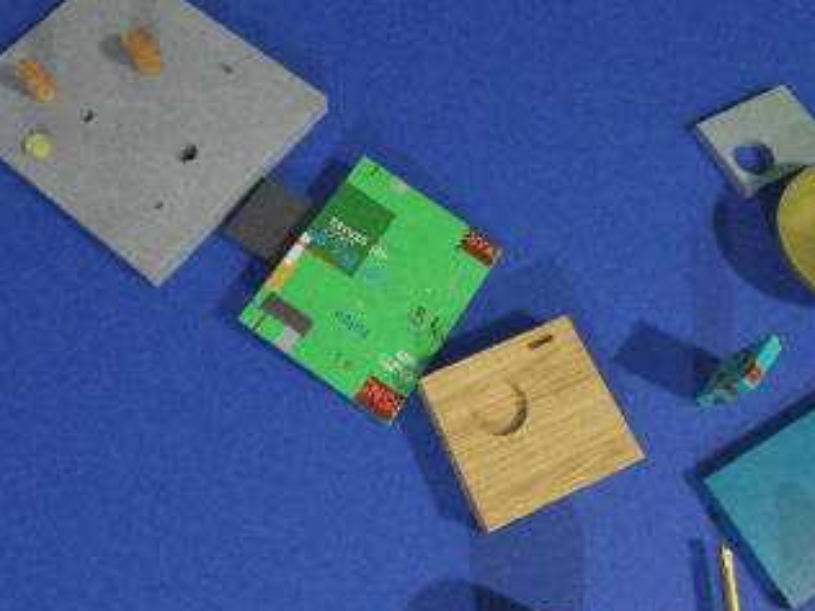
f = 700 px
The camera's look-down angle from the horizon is 72 deg.
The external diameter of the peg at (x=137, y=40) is 2.0 cm.
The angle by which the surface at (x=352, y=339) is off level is 9 deg.
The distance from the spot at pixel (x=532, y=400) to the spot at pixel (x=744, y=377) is 11.2 cm.
